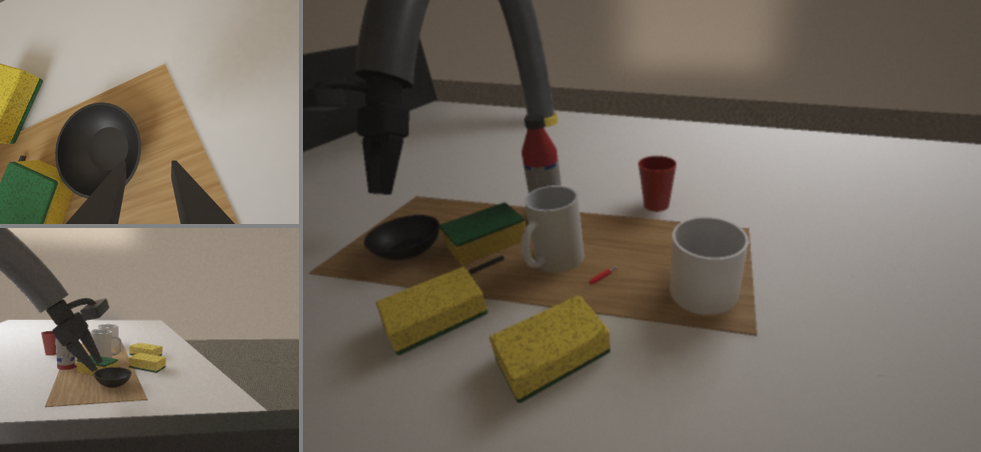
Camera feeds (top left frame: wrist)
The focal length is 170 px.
1. Point (40, 166) closer than 50 centimetres to the lens? Return a boolean.
True
2. Less than 24 centimetres between the lens and the sponge at (32, 194)? Return a boolean.
True
3. does point (219, 111) sit further than 9.4 centimetres away from the lens
Return a boolean.
True
